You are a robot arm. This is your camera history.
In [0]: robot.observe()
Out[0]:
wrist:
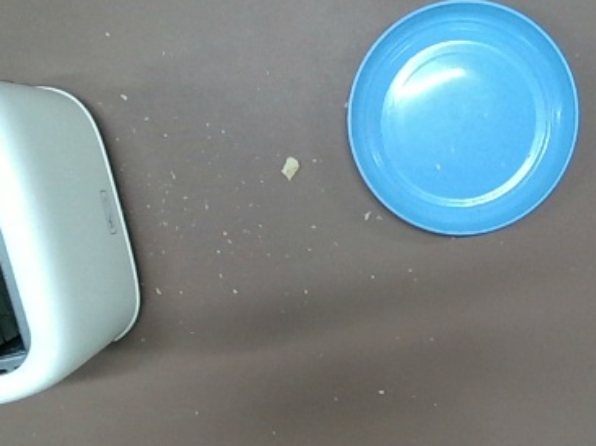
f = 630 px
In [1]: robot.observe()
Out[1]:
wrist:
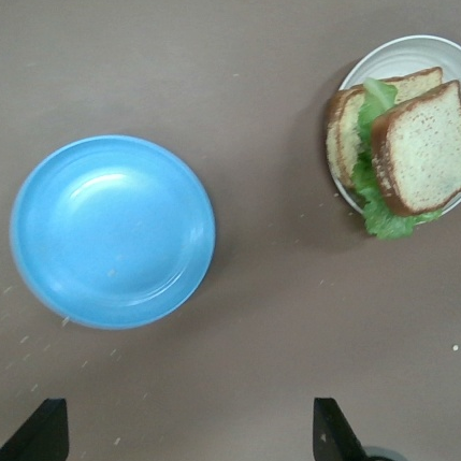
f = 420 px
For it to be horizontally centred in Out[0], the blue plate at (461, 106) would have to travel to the left.
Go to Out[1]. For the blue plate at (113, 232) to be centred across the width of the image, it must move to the right.
